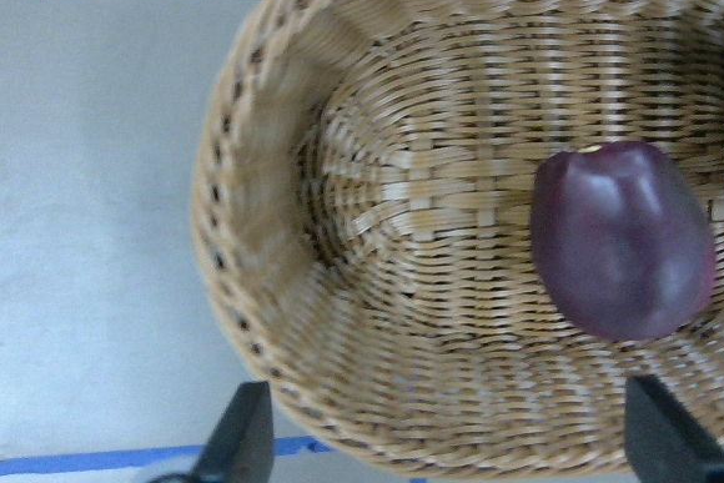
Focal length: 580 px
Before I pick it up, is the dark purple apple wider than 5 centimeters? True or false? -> true
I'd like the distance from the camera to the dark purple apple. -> about 23.9 centimeters
